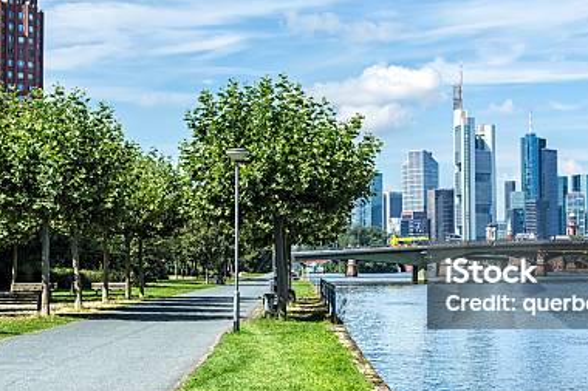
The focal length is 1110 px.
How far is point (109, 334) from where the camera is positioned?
3356cm

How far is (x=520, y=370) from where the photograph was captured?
3394cm

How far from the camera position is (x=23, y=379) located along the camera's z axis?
70.0 ft

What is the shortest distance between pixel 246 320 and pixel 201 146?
6639mm

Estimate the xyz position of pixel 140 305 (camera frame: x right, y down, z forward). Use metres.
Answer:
(-7.46, 5.33, 54.21)

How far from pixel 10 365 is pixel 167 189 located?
103ft

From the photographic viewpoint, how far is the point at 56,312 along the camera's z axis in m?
45.5

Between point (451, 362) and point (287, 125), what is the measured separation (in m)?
10.5

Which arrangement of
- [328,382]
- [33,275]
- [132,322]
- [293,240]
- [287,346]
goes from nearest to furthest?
[328,382]
[287,346]
[132,322]
[293,240]
[33,275]

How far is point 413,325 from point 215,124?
19.8 metres

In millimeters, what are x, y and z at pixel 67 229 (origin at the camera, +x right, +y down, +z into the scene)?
(-9189, 1378, 45404)

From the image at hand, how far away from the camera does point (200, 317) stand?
4352 cm

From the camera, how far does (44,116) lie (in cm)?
4440

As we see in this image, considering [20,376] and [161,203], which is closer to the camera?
[20,376]

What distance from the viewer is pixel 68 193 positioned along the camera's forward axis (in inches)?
1667

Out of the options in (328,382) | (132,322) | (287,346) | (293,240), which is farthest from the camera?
(293,240)

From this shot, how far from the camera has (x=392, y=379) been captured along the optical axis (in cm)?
3038

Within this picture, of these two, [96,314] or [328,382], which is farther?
[96,314]

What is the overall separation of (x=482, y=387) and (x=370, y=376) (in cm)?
694

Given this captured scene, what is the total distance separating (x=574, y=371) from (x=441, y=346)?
8.50m

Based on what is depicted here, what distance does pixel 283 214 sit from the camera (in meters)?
39.5

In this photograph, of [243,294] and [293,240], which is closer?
[293,240]

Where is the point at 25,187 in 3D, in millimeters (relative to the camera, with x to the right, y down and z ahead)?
(-10179, -298, 42513)
